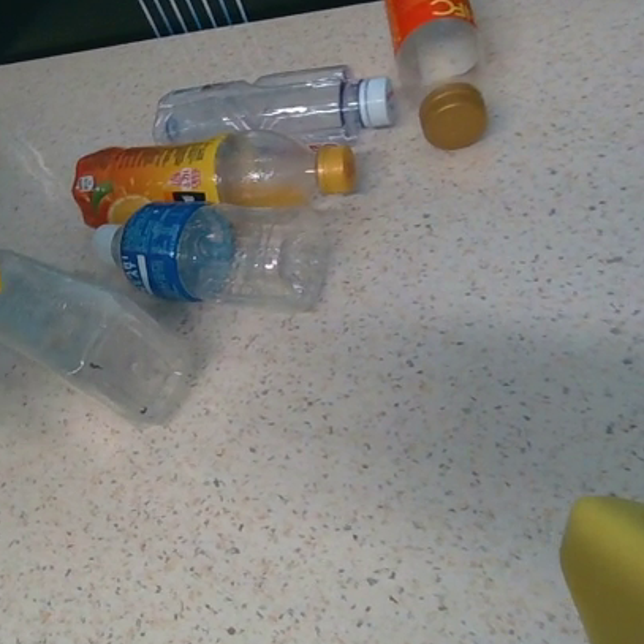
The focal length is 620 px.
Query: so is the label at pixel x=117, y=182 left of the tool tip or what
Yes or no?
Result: Yes
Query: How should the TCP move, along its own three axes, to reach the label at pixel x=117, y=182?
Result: 9.2cm to the left, 4.7cm down and 36.0cm forward
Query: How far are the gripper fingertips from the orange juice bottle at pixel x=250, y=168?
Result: 32.7cm
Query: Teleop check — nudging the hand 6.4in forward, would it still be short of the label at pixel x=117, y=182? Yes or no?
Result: Yes
